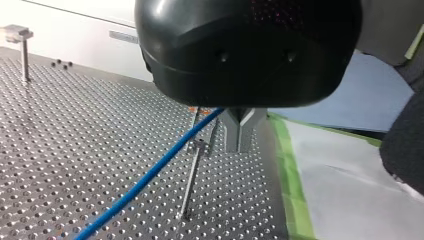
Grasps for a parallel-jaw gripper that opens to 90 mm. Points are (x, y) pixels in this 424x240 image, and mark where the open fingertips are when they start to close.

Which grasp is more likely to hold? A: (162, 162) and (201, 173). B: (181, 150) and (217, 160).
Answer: B

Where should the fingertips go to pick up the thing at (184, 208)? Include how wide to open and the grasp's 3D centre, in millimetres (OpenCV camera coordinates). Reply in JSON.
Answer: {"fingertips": [[180, 150], [217, 159]], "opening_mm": 49, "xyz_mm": [-21, 34, 400]}

